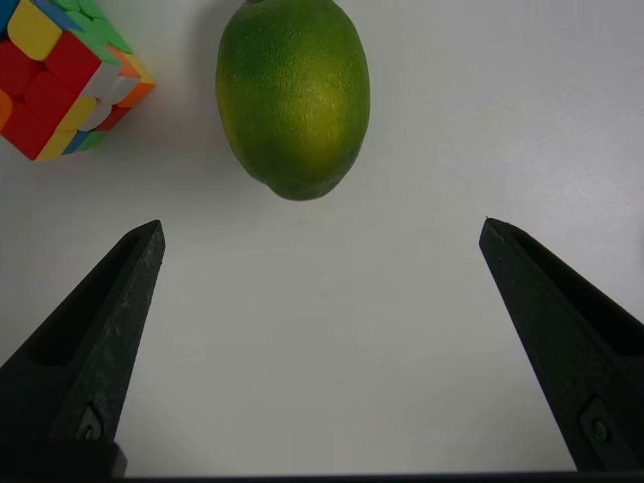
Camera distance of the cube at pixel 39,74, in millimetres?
166 millimeters
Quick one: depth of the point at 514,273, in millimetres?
110 millimeters
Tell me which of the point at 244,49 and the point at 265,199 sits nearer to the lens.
the point at 244,49
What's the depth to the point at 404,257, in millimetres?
249 millimeters
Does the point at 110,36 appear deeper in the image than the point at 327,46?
yes
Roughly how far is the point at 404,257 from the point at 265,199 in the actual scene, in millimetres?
85 millimeters
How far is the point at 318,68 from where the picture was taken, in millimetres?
158 millimeters
